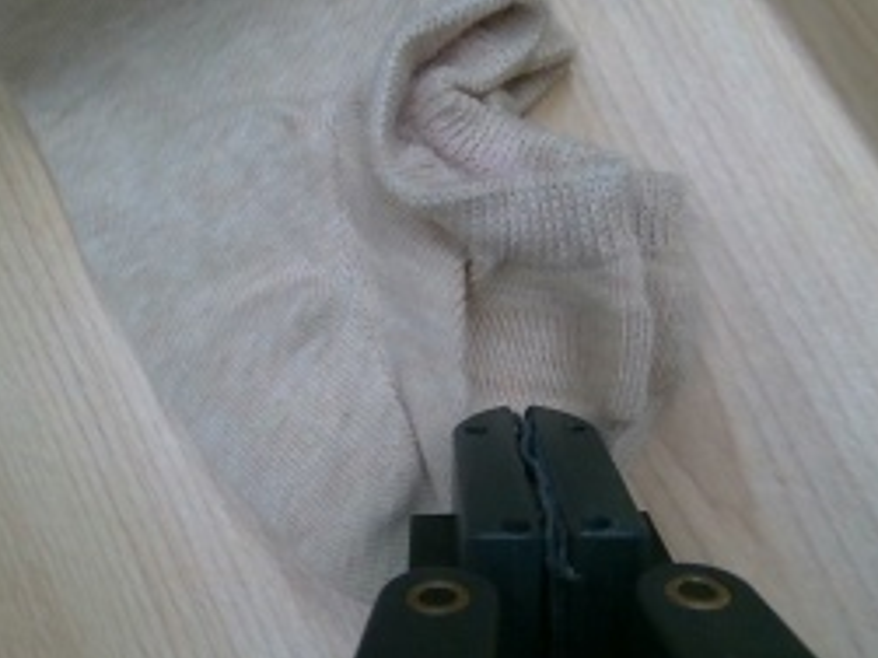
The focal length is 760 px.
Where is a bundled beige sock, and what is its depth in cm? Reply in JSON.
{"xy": [386, 264], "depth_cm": 12.0}
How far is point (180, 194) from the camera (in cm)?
12.9
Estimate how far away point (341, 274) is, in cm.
12.2
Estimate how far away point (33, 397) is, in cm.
12.6
